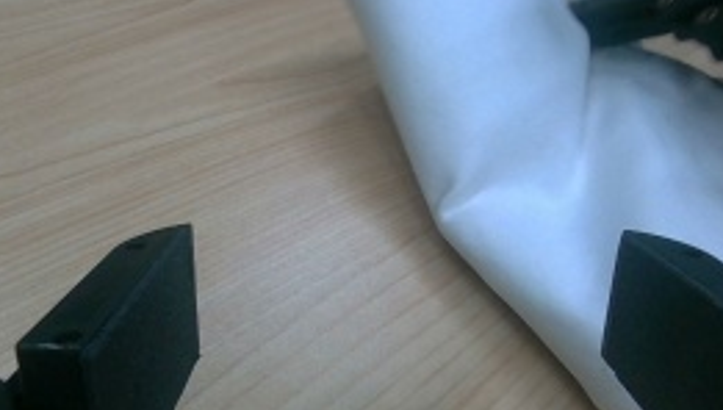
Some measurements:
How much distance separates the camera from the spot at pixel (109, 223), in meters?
It's roughly 0.181 meters from the lens.
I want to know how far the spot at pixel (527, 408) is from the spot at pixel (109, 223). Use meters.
About 0.134 meters.
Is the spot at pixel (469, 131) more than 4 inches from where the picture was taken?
Yep.
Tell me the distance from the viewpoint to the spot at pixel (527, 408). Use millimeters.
Close to 167 millimeters.
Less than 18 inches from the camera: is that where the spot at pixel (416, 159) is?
Yep.
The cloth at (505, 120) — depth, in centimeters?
Approximately 20.1 centimeters.
